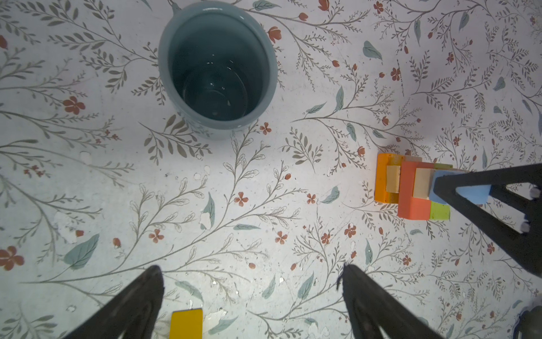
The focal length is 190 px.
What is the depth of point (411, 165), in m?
0.209
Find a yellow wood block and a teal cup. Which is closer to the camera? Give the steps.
Yellow wood block: at (392, 170), depth ≈ 22.6 cm
Teal cup: at (217, 59), depth ≈ 17.5 cm
Depths: 17.5 < 22.6
Answer: teal cup
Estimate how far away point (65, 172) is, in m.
0.164
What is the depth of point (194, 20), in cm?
12.3
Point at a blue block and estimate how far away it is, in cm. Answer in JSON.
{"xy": [477, 193], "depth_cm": 15.6}
